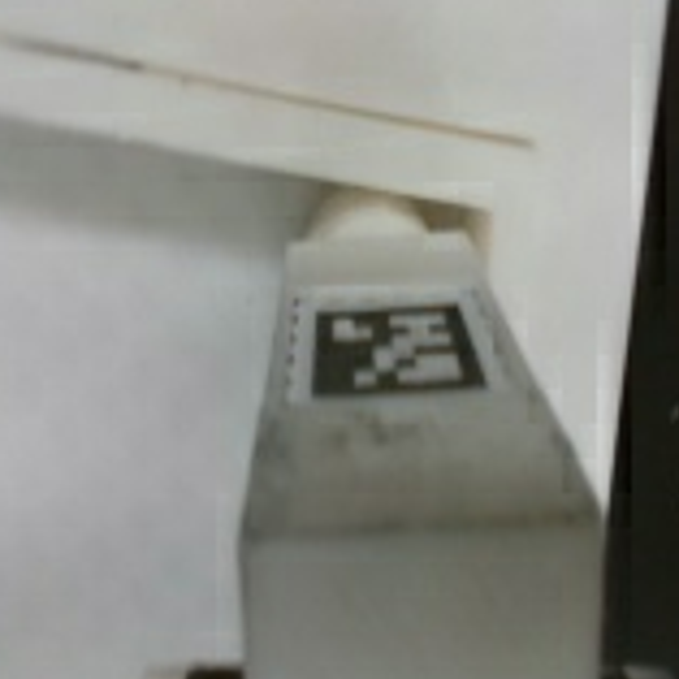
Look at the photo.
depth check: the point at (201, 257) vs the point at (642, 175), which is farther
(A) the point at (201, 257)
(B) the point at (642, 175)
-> A
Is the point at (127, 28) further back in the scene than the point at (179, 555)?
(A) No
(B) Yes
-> A
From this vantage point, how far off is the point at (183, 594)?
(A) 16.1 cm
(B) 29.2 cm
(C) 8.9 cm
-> A
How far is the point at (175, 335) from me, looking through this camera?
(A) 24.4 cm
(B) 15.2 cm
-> B
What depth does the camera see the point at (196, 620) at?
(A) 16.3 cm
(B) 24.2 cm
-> A
